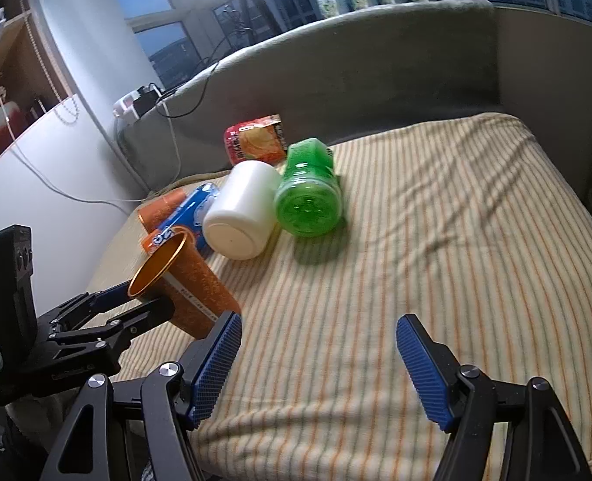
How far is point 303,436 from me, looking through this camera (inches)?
That's 5.5 in.

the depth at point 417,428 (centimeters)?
Roughly 11.6 cm.

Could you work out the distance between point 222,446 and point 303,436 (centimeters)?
Just about 6.8 cm.

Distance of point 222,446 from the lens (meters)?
I'd estimate 0.151 m.

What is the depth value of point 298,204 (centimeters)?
Looks like 24.2 cm.

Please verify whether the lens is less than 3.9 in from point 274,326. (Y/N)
N

